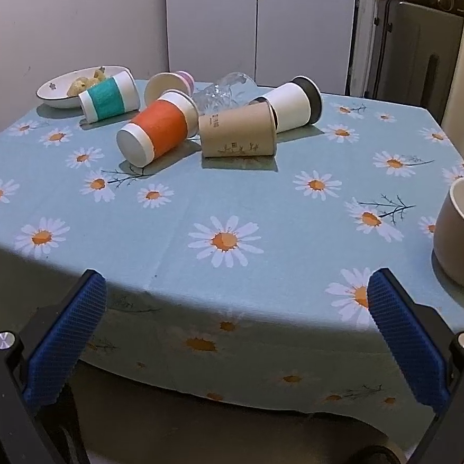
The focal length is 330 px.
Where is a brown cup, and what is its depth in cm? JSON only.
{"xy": [239, 132], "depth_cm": 37.2}
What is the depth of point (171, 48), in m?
1.71
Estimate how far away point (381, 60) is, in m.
1.18
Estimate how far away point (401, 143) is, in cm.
44.9
